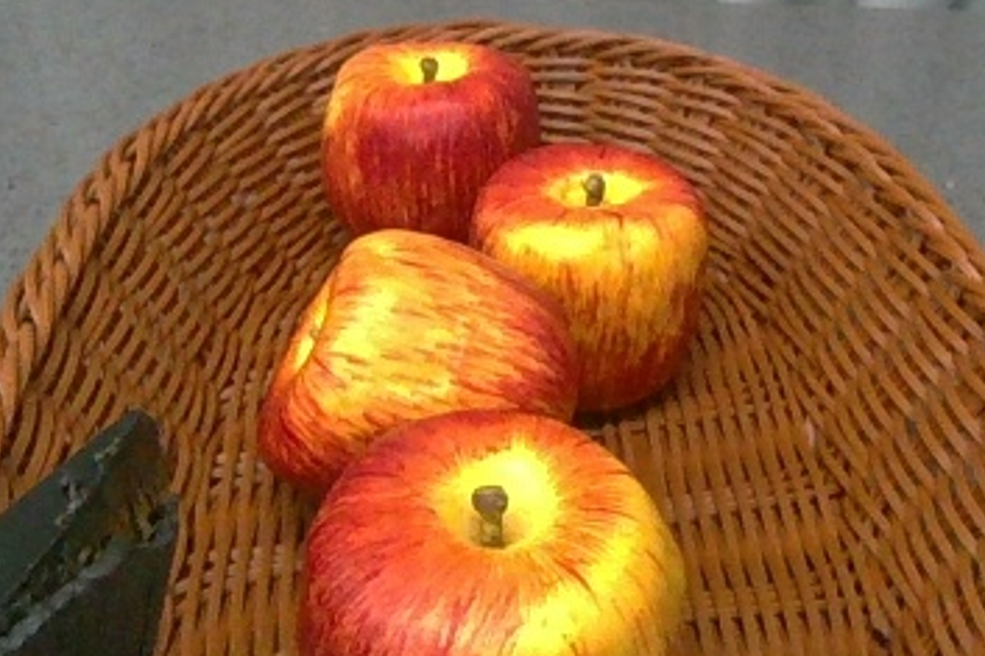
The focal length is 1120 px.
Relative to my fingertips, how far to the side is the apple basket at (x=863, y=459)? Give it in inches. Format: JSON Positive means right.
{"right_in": 3.2}

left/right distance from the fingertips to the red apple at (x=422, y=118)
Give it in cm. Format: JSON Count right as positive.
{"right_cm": -3.5}

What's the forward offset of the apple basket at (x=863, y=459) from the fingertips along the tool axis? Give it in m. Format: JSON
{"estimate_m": 0.134}

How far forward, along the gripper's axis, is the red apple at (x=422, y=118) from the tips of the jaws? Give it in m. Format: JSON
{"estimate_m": 0.216}

